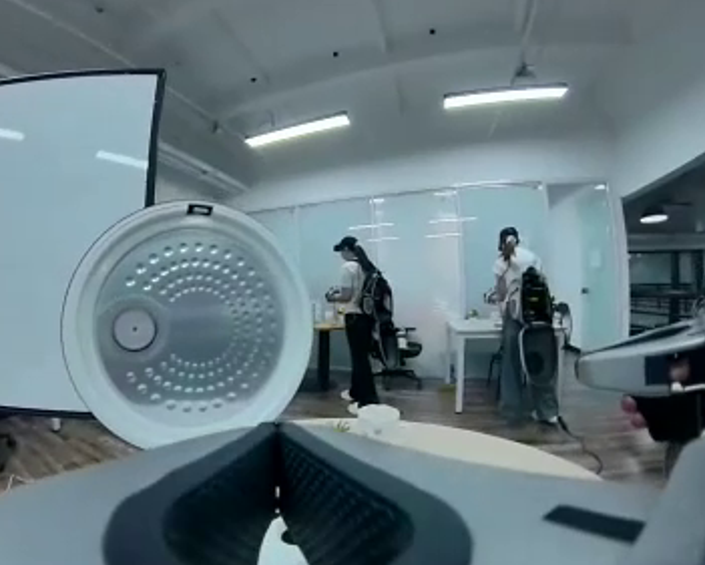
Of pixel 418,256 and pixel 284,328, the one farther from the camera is pixel 418,256.
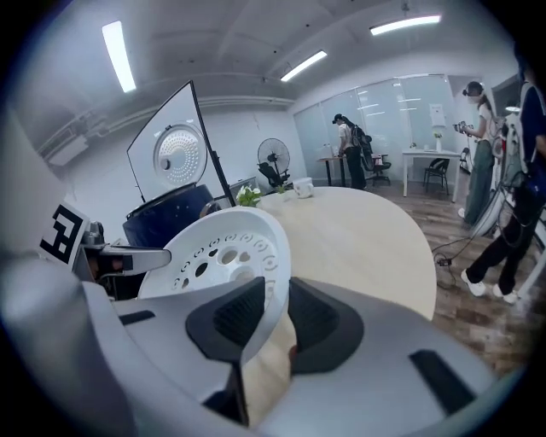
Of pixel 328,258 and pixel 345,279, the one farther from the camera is pixel 328,258.
